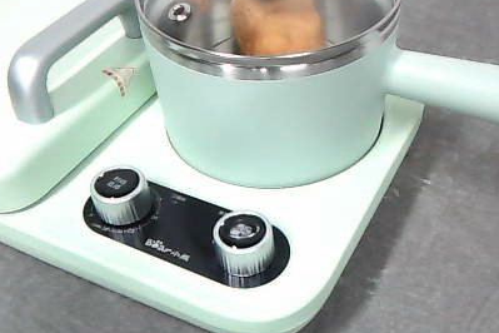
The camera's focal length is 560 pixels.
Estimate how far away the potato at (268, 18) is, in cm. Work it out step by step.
Physical size ~ 5.4 cm
Edge pixels: (232, 22), (319, 13)
Size in the image = sqrt((319 - 232)**2 + (22 - 13)**2) = 87 px
Distance = focal length * physical size / size in the image = 560 * 5.4 / 87 = 34.8 cm
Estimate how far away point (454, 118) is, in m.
0.480
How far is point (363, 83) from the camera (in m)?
0.320
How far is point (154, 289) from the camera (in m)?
0.314
